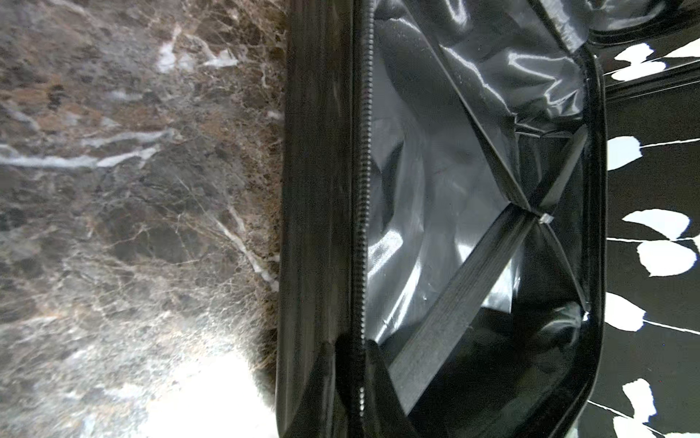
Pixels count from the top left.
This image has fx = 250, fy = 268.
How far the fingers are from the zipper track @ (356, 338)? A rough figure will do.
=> Approx. 0.02 metres
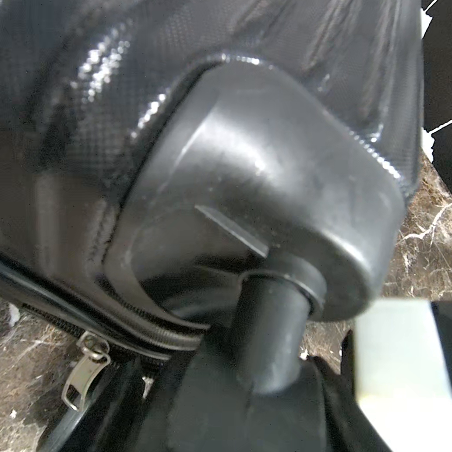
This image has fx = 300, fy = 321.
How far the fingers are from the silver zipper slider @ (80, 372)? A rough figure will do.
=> Approx. 0.15 metres
